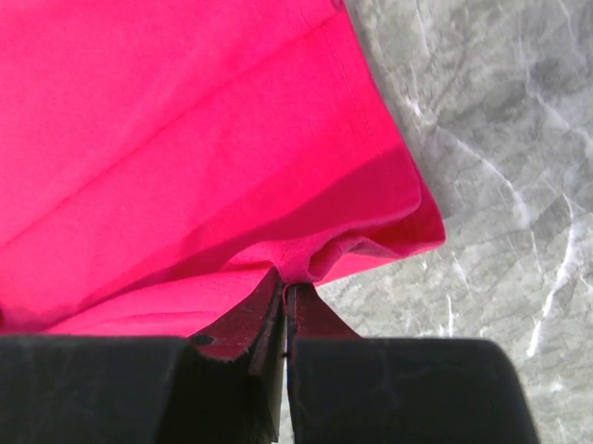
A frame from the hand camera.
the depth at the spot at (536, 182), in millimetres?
Around 170 mm
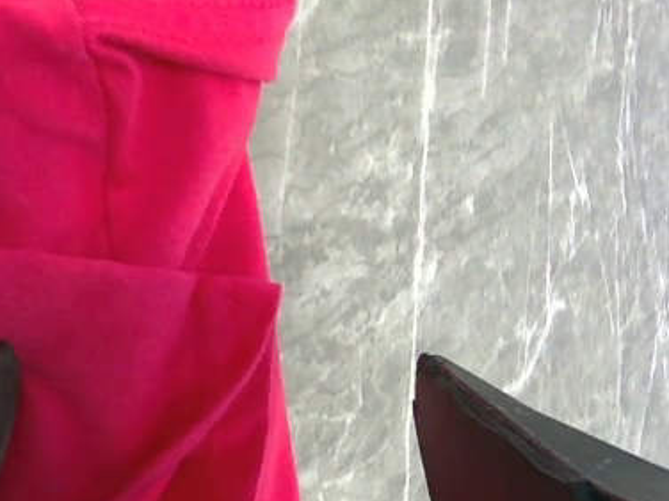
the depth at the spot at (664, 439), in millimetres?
Around 515 mm
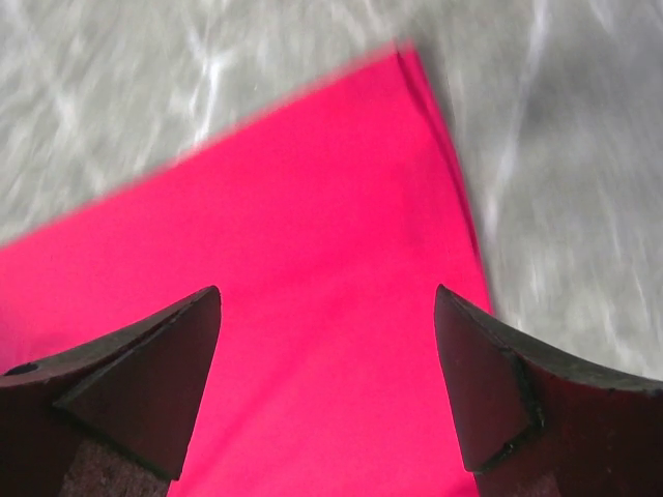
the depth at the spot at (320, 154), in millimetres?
Around 230 mm
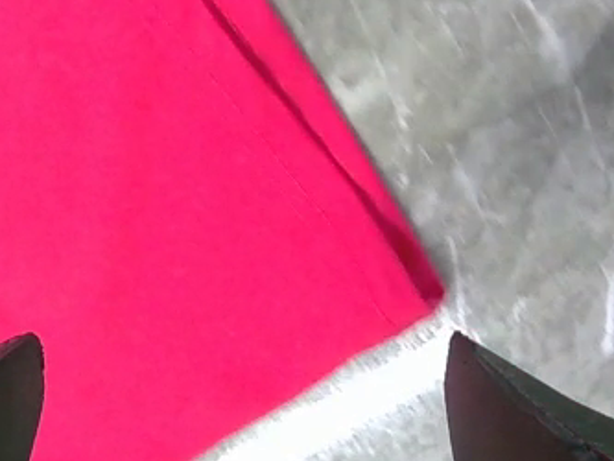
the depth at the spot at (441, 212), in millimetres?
Around 225 mm
